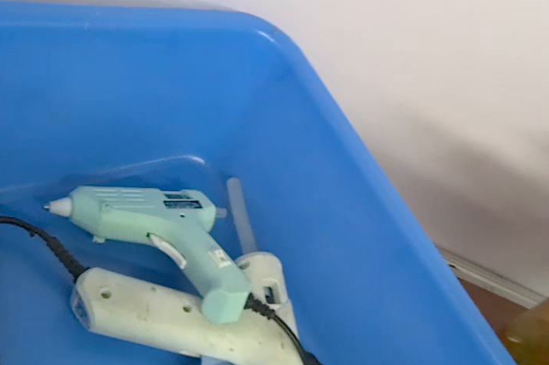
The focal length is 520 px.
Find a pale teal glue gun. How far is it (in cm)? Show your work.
Pixel: (162, 220)
Edge pixels: (104, 186), (250, 287)
Size in pixels = √((250 - 104)² + (287 - 186)²) = 178 px
Physical size ≈ 11.9 cm
Depth = focal length × physical size / size in pixels = 520 × 11.9 / 178 = 34.8 cm
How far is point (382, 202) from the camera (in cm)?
34.6
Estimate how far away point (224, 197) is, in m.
0.432
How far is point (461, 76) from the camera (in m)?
0.429
